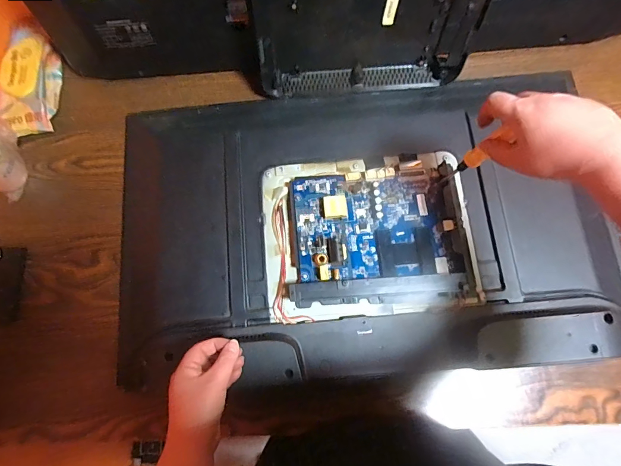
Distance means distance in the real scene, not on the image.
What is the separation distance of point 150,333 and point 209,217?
169 mm

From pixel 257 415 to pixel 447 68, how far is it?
55.1 cm

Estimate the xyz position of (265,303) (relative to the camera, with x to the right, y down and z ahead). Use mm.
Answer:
(-60, 92, 460)

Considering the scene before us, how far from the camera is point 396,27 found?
1.659 feet

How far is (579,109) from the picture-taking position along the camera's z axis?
1.017ft

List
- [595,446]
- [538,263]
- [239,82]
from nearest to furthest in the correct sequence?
[538,263] < [239,82] < [595,446]

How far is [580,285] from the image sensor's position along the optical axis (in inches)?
19.31

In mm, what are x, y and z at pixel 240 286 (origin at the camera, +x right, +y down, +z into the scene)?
(-94, 71, 463)

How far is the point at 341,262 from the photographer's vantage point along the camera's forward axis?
1.530 ft

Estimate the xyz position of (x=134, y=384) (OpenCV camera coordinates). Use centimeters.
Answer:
(-22.0, 18.8, 42.3)

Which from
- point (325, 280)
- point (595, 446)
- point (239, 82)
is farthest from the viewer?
point (595, 446)

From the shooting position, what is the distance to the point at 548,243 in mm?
504

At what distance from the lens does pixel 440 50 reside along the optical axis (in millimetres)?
530

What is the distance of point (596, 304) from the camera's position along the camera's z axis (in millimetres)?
480

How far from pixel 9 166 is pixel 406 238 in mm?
546

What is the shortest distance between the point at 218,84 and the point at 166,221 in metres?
0.243

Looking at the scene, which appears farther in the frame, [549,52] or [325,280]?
[549,52]

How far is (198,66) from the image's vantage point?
0.529 metres

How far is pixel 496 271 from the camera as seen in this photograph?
48.8cm

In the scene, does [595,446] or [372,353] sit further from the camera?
[595,446]

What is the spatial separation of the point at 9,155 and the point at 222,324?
36.8cm

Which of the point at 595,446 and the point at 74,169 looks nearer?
the point at 74,169

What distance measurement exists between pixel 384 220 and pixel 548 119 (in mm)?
214
